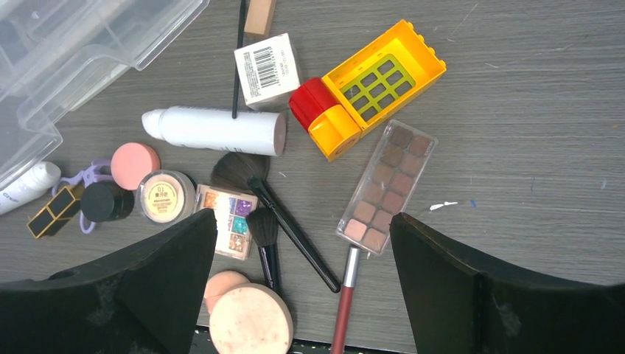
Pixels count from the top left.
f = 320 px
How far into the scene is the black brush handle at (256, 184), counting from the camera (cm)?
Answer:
34.2
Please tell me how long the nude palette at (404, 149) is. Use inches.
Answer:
5.1
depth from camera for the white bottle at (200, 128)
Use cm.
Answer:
32.2
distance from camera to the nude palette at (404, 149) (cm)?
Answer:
31.6
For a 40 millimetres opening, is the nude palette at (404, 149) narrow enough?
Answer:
No
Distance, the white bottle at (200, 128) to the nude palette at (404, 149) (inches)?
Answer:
8.1
